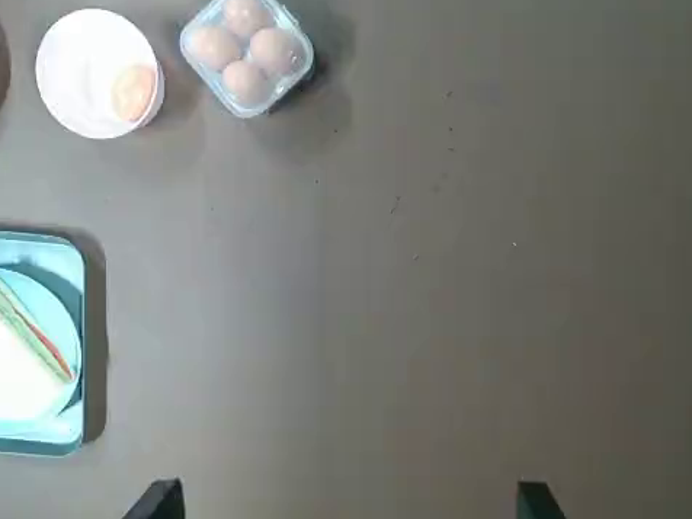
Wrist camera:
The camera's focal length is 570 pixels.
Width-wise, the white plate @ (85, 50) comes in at 120 mm.
